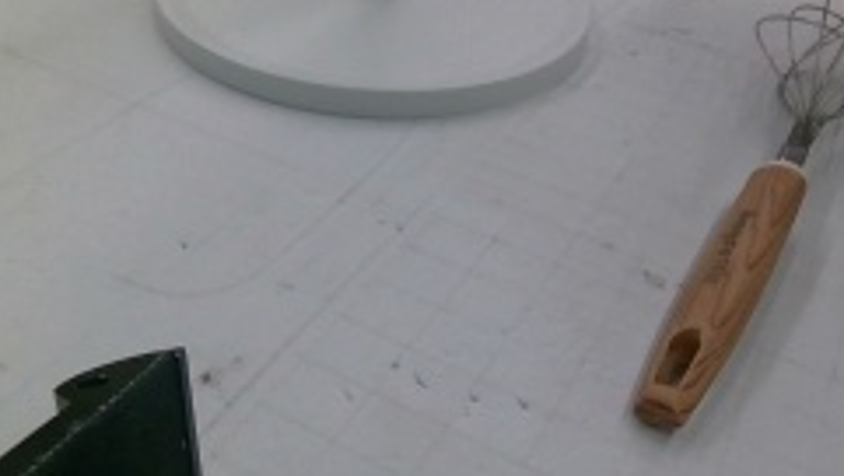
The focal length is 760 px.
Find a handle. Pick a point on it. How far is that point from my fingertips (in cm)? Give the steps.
Where the fingertips would meet: at (551, 390), depth: about 11.4 cm
Handle: at (730, 271), depth: about 24.0 cm
Forward = object depth - fingertip depth = 24.0 - 11.4 = 12.6 cm
Right of the fingertips: about 6.7 cm
Down from the fingertips: about -2.9 cm
Distance = sqrt(forward^2 + right^2 + down^2) = sqrt(12.6^2 + 6.7^2 + (-2.9)^2) = 14.6 cm
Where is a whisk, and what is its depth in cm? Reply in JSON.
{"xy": [828, 40], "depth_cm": 41.6}
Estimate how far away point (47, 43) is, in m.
0.326
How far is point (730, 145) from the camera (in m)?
0.330
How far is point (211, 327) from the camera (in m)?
0.228
